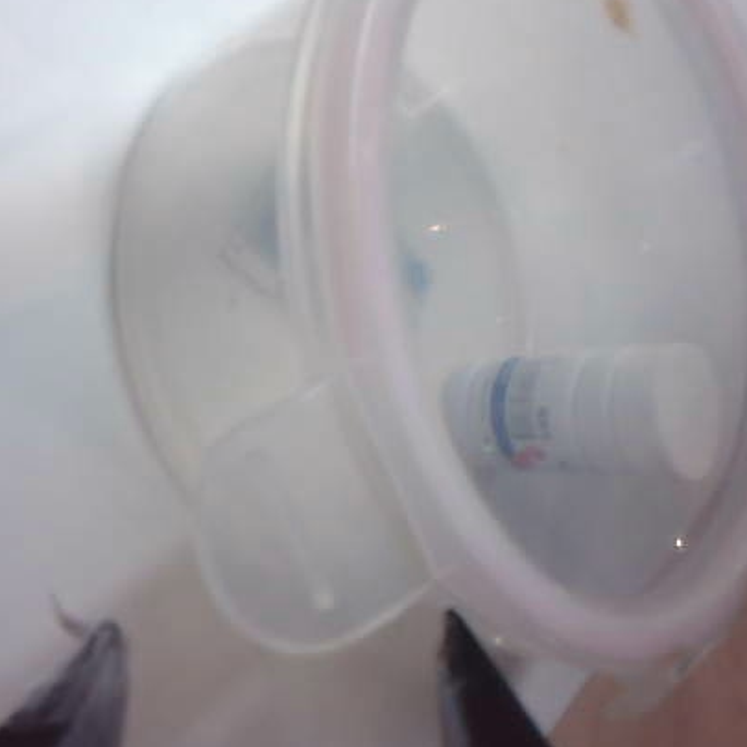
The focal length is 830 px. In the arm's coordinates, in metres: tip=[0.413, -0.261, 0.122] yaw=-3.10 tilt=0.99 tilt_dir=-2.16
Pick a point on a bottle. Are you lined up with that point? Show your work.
Bottle: pixel (591, 412)
Where the gripper would land if it went straight down: (12, 591)
Gap right in the image ~ 0.113 m
Gap up in the image ~ 0.040 m
Image right, in the arm's axes = (cos(yaw), sin(yaw)) = (cos(-3.10), sin(-3.10)) = (-0.999, -0.042)
Image up, in the arm's axes = (-sin(yaw), cos(yaw)) = (0.042, -0.999)
Move = gap right * image right + gap up * image up = 0.113 * (-0.999, -0.042) + 0.040 * (0.042, -0.999) = (-0.111, -0.045) m
Goal = tip + move = (0.413, -0.261) + (-0.111, -0.045) = (0.302, -0.306) m
Distance to move = sqrt((-0.111)**2 + (-0.045)**2) = 0.120 m
Lined up (within 0.02 m)? 0.120 >= 0.02, so no
